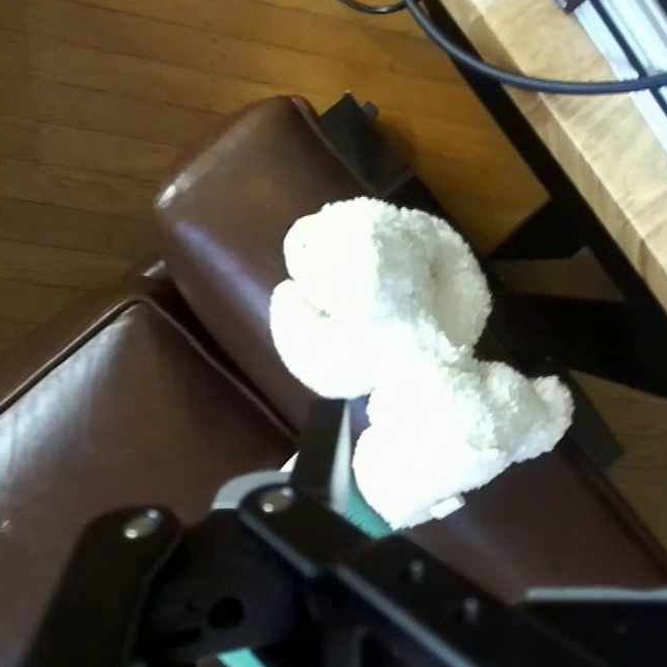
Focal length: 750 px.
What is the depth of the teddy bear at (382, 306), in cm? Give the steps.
Real size ~ 16.0 cm
Edges: (323, 208), (488, 482)
Apparent size = sqrt((488 - 323)**2 + (482 - 208)**2) = 320 px
Depth = focal length * real size / apparent size = 750 * 16.0 / 320 = 37.5 cm
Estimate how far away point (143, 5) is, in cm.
99.1
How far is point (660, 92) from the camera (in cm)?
34.8
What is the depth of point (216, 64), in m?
1.016
